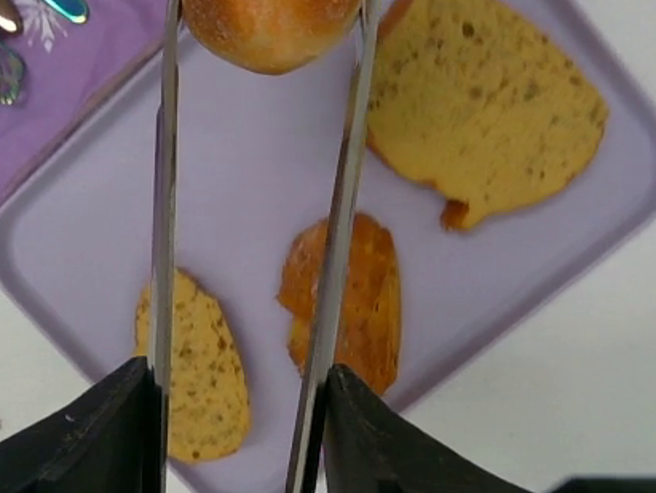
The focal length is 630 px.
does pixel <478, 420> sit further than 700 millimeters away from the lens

nope

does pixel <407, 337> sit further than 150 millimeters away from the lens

yep

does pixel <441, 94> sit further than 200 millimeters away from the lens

yep

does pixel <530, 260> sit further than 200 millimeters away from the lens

yep

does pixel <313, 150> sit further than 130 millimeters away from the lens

yep

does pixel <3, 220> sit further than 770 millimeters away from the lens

nope

